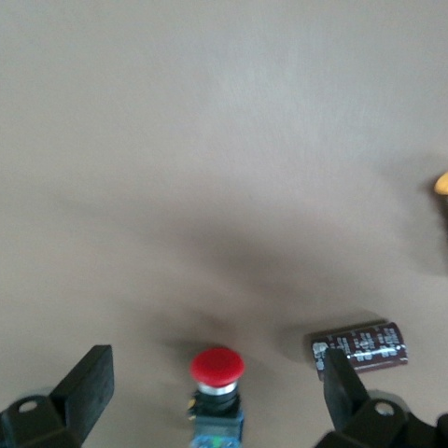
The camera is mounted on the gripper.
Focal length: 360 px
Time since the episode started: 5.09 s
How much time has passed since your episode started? 5.09 seconds have passed since the episode started.
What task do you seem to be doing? I seem to be reaching toward small items on a pale surface, perhaps to pick one up, but the exact task isn't clear.
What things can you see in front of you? I can see a red push button, a dark cylindrical capacitor, part of a yellow-orange object at the right edge, and my black gripper fingers on a pale surface.
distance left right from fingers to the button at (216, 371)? That's 9 millimetres to the left.
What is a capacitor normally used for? A capacitor is normally used to store and release electrical charge in a circuit.
